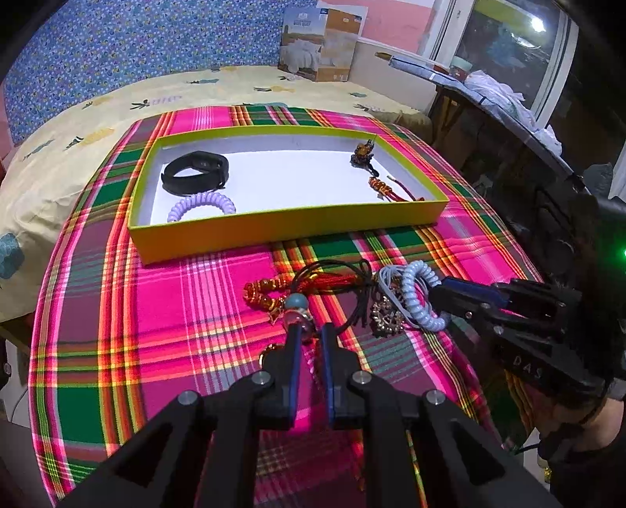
### Of the two, the spot at x=368, y=112 and the spot at x=429, y=215, which is closest to the camera?
spot at x=429, y=215

### Work out how far the spot at x=500, y=279 is from the camera's viewpoint. (Unit: centimetres) Leave out the unit.
21.2

### Measure the spot at x=368, y=112 to the spot at x=111, y=316, straight line. (Unit: centimetres) Leave out the unit.
98.2

### The spot at x=357, y=301 or the spot at x=184, y=347: which one is nearer the camera?
spot at x=184, y=347

### depth of the spot at x=111, y=316
(Unit: centimetres) Leave out the unit.
11.1

### The spot at x=184, y=347 and the spot at x=429, y=215: distance? (Unit: centimetres) Leave out the unit.
23.6

### What's the z-distance of the spot at x=357, y=467 from the camera? (Unit: centimetres) Leave out the unit.
9.0

### Say how far the spot at x=357, y=301 is from the spot at x=357, y=467. (Unit: centimetres) Leave out the unit.
10.5

